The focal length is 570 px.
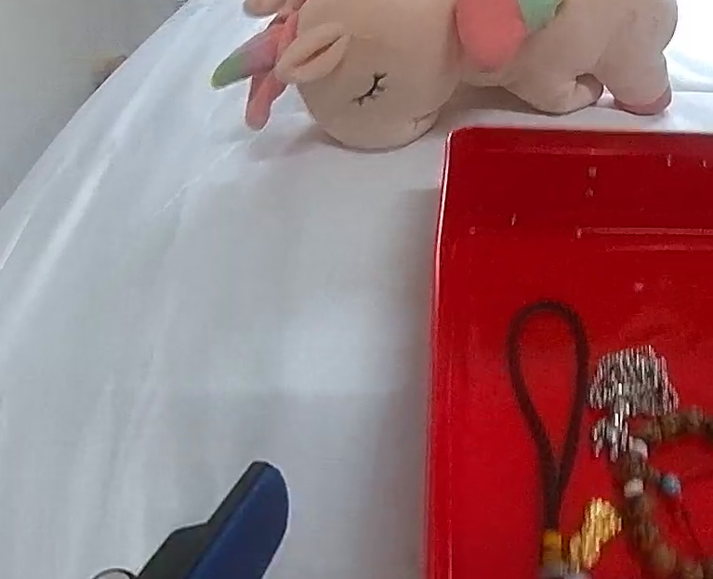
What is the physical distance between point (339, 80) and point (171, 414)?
20.3cm

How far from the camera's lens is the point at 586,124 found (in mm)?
374

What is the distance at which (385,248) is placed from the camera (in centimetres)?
30.9

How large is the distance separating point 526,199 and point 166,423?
0.21 meters

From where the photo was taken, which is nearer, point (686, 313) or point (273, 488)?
point (273, 488)

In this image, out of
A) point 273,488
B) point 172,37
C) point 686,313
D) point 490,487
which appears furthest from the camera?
point 172,37

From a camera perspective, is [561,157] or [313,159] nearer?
[561,157]

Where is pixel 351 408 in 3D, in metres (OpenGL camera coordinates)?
(-0.003, -0.051, -0.243)

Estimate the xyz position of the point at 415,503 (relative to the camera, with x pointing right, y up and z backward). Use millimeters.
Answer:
(20, -81, -207)

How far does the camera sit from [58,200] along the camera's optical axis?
42.2cm

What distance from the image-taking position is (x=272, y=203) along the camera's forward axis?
35.5cm

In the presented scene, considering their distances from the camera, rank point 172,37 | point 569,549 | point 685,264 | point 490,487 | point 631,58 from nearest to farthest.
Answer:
point 569,549
point 490,487
point 685,264
point 631,58
point 172,37

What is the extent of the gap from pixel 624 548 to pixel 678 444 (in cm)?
5.2

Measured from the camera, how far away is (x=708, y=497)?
18.0 cm

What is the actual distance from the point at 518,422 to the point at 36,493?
23.6cm

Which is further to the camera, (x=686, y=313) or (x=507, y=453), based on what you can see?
(x=686, y=313)

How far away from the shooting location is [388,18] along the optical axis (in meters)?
0.30

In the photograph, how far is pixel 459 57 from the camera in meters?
0.32

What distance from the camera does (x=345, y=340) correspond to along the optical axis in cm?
27.0

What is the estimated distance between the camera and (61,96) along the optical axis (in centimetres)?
122.5

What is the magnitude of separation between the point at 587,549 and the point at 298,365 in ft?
0.49

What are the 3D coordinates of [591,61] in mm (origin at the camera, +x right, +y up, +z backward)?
(151, 158, -343)

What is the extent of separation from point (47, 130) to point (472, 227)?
50.02 inches
